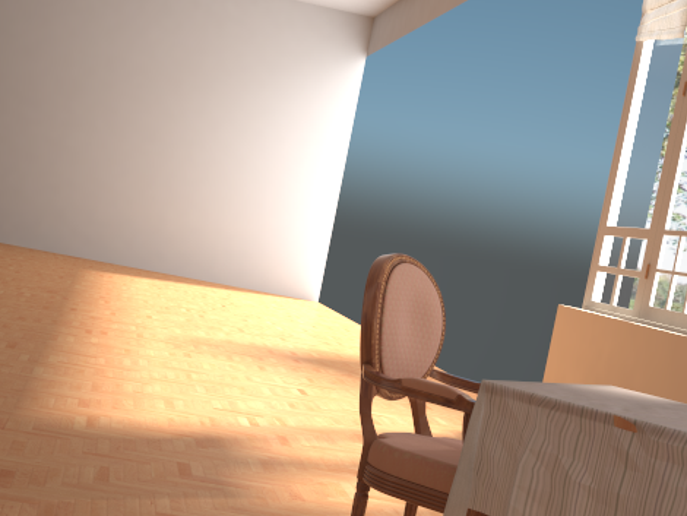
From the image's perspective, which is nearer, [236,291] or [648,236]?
[648,236]

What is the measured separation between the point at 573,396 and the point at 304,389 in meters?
4.81

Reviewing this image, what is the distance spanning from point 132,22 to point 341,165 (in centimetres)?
343

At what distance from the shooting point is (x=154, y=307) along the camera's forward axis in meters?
11.6

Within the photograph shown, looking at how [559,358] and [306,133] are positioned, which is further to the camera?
[306,133]

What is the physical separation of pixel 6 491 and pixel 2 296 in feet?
20.6

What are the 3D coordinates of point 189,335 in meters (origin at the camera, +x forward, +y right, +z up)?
(9.73, -1.16, -0.58)

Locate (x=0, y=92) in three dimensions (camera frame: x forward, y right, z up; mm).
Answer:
(17130, -4551, 2190)

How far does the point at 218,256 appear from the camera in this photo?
17.7 meters

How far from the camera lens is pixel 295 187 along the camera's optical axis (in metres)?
17.9

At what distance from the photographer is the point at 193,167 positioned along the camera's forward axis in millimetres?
17620

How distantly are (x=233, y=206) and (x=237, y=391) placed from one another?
422 inches

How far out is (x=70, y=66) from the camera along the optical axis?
17.3 meters

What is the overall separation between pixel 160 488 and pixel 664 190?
3.76 meters

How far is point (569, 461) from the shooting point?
292cm

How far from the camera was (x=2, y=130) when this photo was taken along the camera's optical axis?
56.3 ft

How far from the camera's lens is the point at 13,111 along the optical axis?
56.3 ft

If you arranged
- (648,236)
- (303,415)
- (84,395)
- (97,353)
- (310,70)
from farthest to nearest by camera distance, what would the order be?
(310,70) → (97,353) → (648,236) → (303,415) → (84,395)

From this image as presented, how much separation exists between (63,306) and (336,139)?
8375 millimetres

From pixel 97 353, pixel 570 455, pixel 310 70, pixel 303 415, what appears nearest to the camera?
pixel 570 455

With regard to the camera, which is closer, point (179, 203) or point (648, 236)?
point (648, 236)

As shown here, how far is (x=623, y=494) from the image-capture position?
9.31 feet

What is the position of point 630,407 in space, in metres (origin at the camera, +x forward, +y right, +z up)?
(3.12, 0.69, -0.36)
